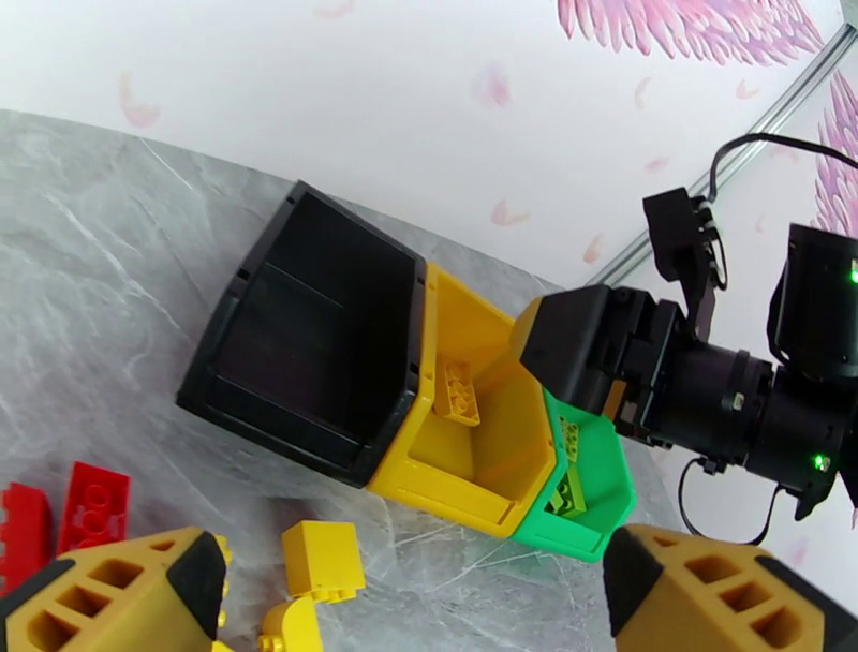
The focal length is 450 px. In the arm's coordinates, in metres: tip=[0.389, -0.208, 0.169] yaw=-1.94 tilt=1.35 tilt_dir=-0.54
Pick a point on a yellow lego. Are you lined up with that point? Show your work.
Yellow lego: pixel (320, 548)
Where the gripper would land if it went straight down: (229, 617)
Gap right in the image ≈ 0.034 m
Gap up in the image ≈ 0.045 m
Image right, in the arm's axes = (cos(yaw), sin(yaw)) = (cos(-1.94), sin(-1.94)) = (-0.361, -0.933)
Image up, in the arm's axes = (-sin(yaw), cos(yaw)) = (0.933, -0.361)
Move = gap right * image right + gap up * image up = 0.034 * (-0.361, -0.933) + 0.045 * (0.933, -0.361) = (0.030, -0.048) m
New position = tip + move = (0.389, -0.208) + (0.030, -0.048) = (0.419, -0.256) m
Length of the move = sqrt(0.030^2 + (-0.048)^2) = 0.057 m
Lined up (within 0.02 m)? 0.057 >= 0.02, so no
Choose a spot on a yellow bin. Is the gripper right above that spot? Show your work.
Yellow bin: pixel (472, 458)
Where the gripper would land if it went straight down: (229, 617)
Gap right in the image ≈ 0.174 m
Gap up in the image ≈ 0.164 m
Image right, in the arm's axes = (cos(yaw), sin(yaw)) = (cos(-1.94), sin(-1.94)) = (-0.361, -0.933)
Image up, in the arm's axes = (-sin(yaw), cos(yaw)) = (0.933, -0.361)
Move = gap right * image right + gap up * image up = 0.174 * (-0.361, -0.933) + 0.164 * (0.933, -0.361) = (0.090, -0.222) m
New position = tip + move = (0.389, -0.208) + (0.090, -0.222) = (0.479, -0.430) m
Length of the move = sqrt(0.090^2 + (-0.222)^2) = 0.240 m
Lined up (within 0.02 m)? 0.240 >= 0.02, so no
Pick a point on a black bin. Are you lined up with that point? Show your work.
Black bin: pixel (305, 365)
Where the gripper would land if it went straight down: (229, 617)
Gap right in the image ≈ 0.017 m
Gap up in the image ≈ 0.184 m
Image right, in the arm's axes = (cos(yaw), sin(yaw)) = (cos(-1.94), sin(-1.94)) = (-0.361, -0.933)
Image up, in the arm's axes = (-sin(yaw), cos(yaw)) = (0.933, -0.361)
Move = gap right * image right + gap up * image up = 0.017 * (-0.361, -0.933) + 0.184 * (0.933, -0.361) = (0.166, -0.082) m
New position = tip + move = (0.389, -0.208) + (0.166, -0.082) = (0.555, -0.290) m
Length of the move = sqrt(0.166^2 + (-0.082)^2) = 0.185 m
Lined up (within 0.02 m)? 0.185 >= 0.02, so no
